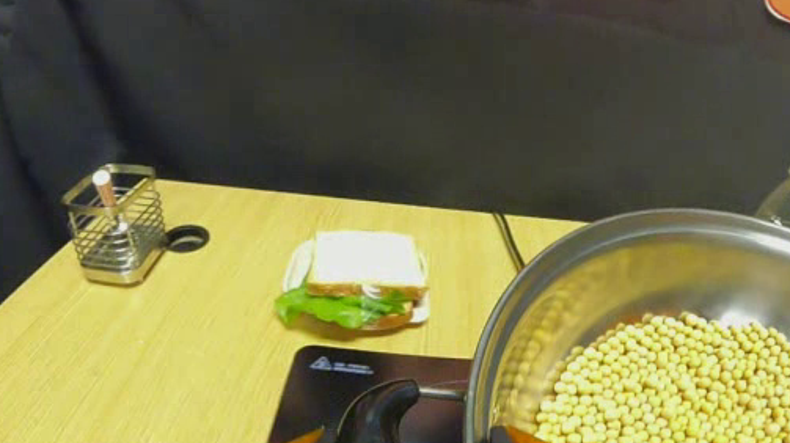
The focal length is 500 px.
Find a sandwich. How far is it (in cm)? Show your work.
Pixel: (360, 291)
Opposite edges: (299, 281), (426, 281)
Apparent size = 426 - 299 = 127 px
Real size ≈ 11.1 cm
Depth = focal length · real size / apparent size = 500 · 11.1 / 127 = 43.7 cm
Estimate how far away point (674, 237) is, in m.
0.225
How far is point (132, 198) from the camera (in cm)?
43.3
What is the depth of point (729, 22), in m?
0.491
